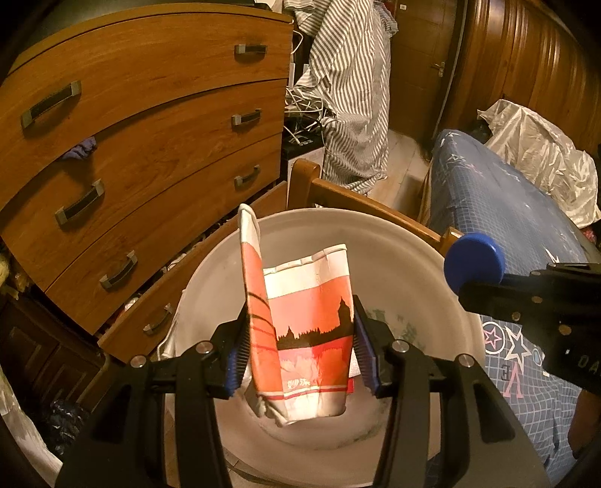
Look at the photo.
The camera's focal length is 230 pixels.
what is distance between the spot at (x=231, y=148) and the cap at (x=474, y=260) Approximately 53.2cm.
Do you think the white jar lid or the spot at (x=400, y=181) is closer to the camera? No white jar lid in this image.
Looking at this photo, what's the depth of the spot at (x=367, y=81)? Approximately 85.2cm.
